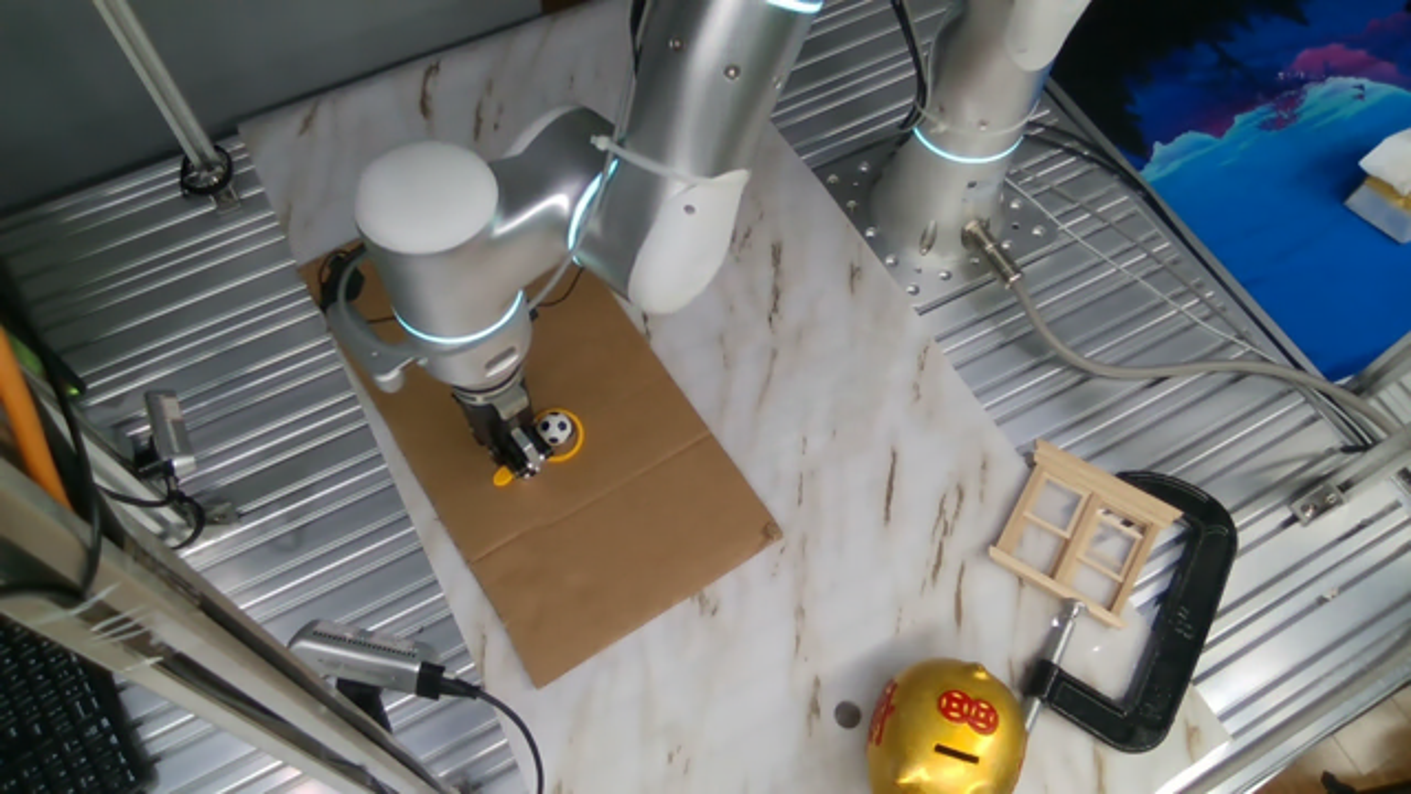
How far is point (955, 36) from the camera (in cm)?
97.7
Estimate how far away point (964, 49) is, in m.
0.97
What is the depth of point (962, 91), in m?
1.00
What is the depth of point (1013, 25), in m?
0.91
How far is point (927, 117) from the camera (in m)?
1.06
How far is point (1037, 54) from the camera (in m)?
0.95
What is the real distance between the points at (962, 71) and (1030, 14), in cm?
10.9
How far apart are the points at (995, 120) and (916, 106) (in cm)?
9.4
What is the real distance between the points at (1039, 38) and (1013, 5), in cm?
5.2
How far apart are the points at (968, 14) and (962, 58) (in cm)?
4.5
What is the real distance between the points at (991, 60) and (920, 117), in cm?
12.5
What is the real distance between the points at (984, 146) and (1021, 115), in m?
0.05
